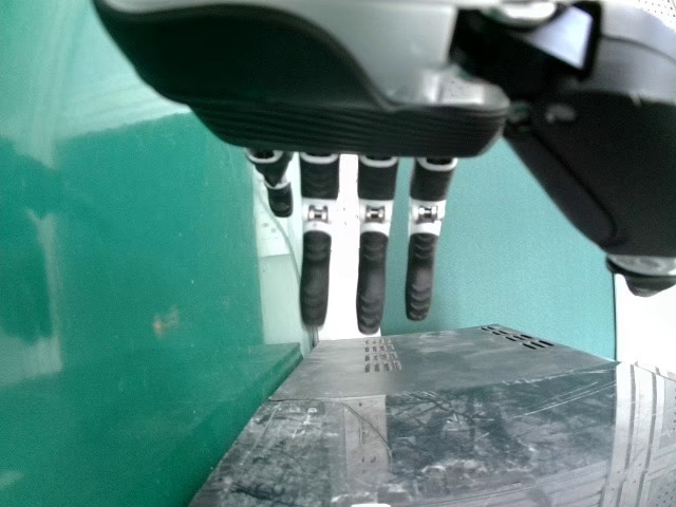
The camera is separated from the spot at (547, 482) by 128 millimeters.
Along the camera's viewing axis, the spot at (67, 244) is 119 millimeters out.
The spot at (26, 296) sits 97 millimeters from the camera.
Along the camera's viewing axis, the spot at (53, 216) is 113 millimeters out.
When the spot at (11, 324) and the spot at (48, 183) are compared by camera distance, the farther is the spot at (48, 183).
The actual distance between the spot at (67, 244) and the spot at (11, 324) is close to 37 millimeters.
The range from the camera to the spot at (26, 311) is 96 millimeters.
